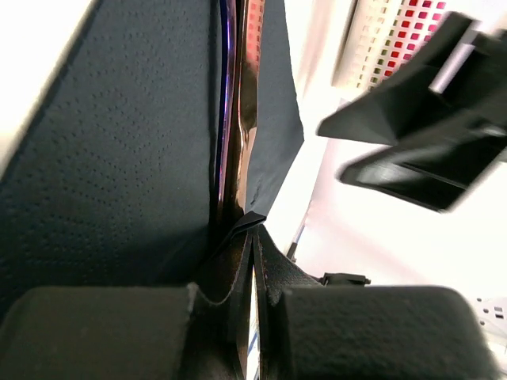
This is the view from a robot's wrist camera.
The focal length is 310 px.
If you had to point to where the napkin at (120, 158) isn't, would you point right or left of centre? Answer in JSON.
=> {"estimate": "right"}
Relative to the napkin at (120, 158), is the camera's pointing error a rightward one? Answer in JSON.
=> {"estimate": "yes"}
